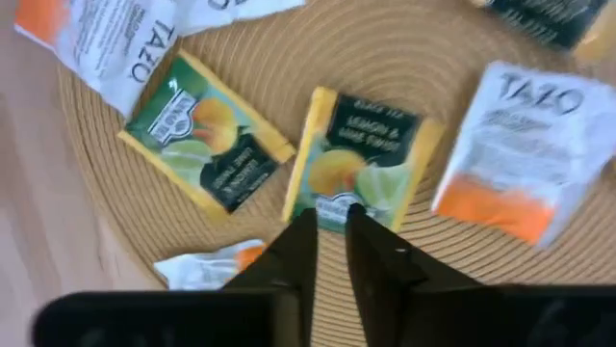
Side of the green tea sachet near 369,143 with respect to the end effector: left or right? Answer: right
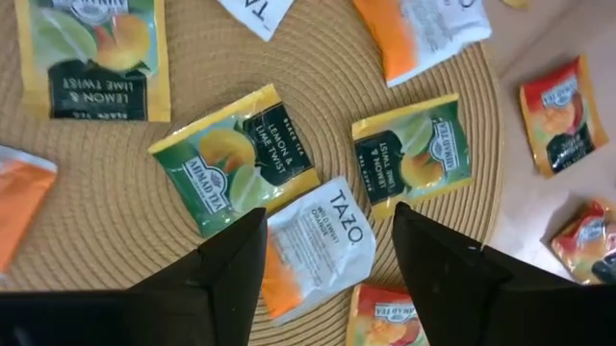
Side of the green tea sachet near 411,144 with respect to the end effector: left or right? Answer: right
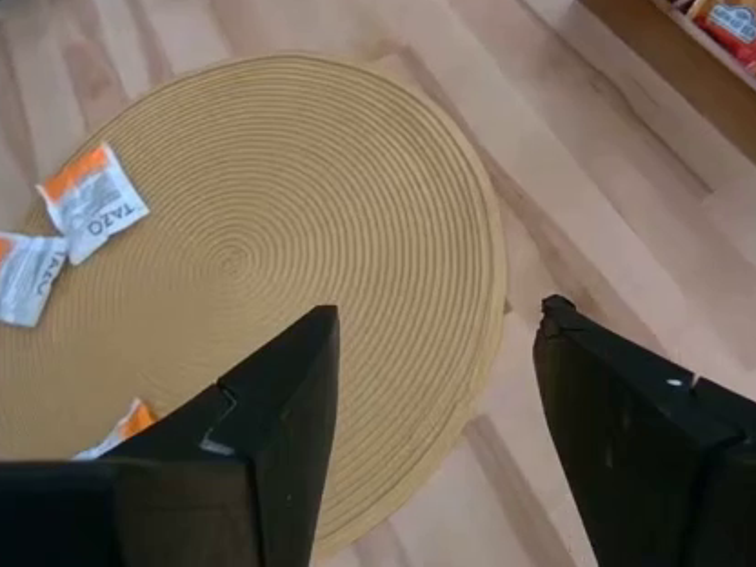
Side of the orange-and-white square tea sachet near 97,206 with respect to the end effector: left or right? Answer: left
